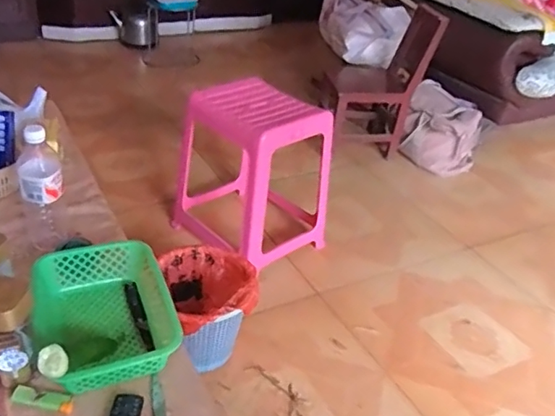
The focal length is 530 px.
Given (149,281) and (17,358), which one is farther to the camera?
(149,281)

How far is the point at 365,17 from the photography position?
218.1 cm

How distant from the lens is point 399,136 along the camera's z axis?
2153 mm

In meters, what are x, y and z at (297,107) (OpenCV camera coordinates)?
(0.050, -0.274, 1.468)

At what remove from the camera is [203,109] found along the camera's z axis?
4.561ft

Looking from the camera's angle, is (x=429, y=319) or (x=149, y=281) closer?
(x=149, y=281)

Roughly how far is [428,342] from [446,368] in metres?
0.081

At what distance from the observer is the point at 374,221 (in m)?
1.814

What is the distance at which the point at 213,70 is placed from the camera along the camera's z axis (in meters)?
2.848

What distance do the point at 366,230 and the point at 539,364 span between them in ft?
1.997

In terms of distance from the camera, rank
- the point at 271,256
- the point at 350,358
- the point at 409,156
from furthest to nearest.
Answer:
the point at 409,156, the point at 271,256, the point at 350,358

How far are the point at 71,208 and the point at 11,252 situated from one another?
13.6 centimetres

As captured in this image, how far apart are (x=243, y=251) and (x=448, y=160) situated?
1046mm

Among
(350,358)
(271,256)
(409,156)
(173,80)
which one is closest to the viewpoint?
(350,358)

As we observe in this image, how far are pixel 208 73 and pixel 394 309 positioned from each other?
1826mm

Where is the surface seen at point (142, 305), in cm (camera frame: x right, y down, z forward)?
(-20.3, 14.7, 78.4)

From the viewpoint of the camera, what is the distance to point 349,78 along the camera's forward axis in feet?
7.549

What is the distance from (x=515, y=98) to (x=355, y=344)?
140.2 cm

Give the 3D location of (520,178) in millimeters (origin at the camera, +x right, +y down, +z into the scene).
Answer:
(924, -113, 2144)

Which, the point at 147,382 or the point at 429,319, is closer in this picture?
the point at 147,382

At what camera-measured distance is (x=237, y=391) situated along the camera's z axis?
121.2cm

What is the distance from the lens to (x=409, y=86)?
2.078 meters

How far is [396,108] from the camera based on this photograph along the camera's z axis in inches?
83.89
